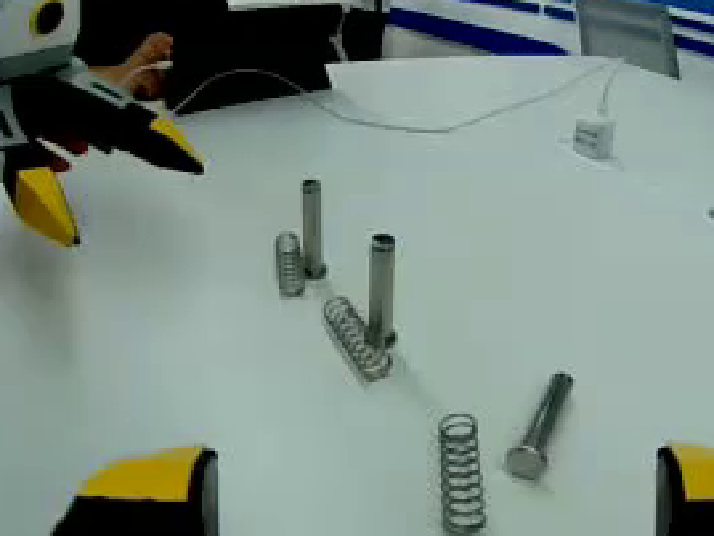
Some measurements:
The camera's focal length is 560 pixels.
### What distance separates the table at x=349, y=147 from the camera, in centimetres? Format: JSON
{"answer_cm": 53.7}

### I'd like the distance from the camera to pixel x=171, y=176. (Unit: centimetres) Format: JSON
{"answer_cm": 46.9}

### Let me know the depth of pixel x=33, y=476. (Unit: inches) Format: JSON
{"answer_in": 7.7}

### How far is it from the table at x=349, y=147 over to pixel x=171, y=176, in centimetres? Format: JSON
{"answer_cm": 17.5}

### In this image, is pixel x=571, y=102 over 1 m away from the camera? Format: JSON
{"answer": false}

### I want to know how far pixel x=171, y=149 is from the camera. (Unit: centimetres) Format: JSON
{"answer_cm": 33.6}

